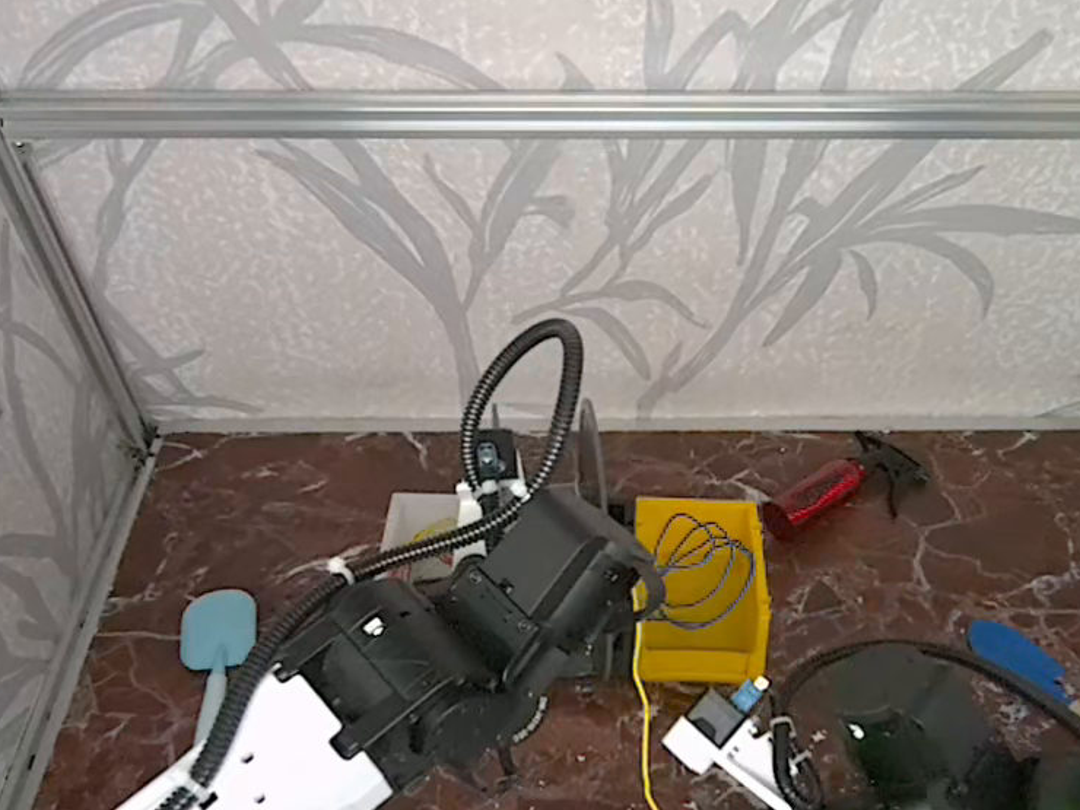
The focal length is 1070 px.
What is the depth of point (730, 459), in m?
1.217
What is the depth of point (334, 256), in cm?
110.8
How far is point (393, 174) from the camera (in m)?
1.038
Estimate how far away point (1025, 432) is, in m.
1.239
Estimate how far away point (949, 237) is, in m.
1.098
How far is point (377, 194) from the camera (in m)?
1.055
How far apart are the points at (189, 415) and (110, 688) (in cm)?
37.3
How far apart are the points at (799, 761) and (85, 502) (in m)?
0.899
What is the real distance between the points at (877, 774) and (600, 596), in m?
0.189
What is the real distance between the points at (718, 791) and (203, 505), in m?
0.634
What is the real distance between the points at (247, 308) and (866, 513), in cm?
70.2
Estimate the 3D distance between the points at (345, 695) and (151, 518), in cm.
80.6
